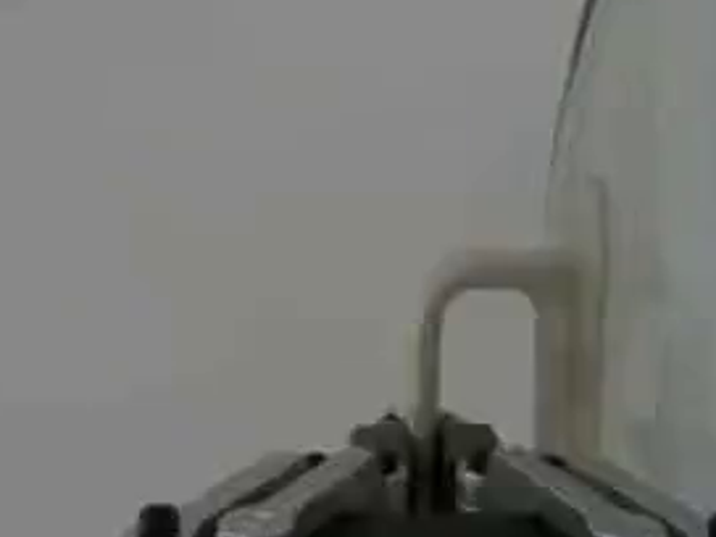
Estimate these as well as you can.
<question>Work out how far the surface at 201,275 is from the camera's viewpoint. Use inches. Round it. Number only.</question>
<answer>23</answer>
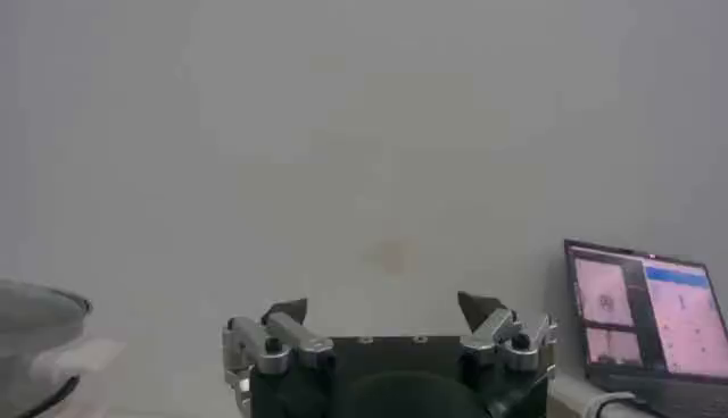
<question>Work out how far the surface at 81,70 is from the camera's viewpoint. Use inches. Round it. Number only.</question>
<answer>25</answer>
